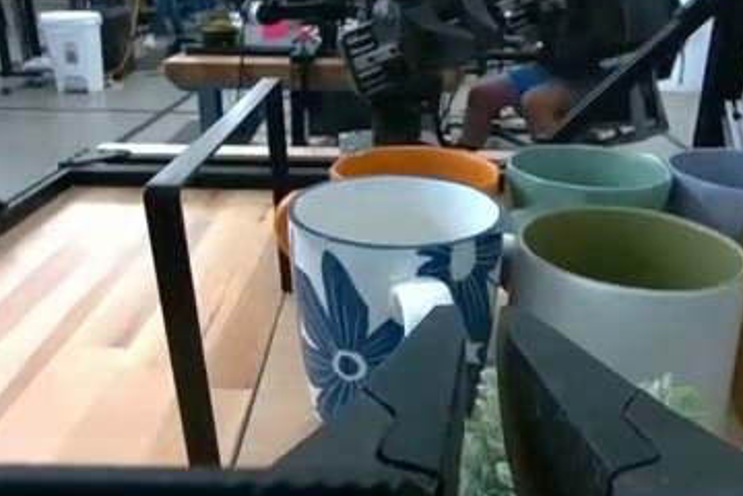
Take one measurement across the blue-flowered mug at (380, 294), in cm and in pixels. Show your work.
Physical size: about 7.5 cm
Opposite edges: (298, 301), (496, 286)
Size in pixels = sqrt((496 - 298)^2 + (301 - 286)^2) = 199 px
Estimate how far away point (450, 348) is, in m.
0.087
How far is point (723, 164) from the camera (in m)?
0.397
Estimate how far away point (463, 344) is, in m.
0.089
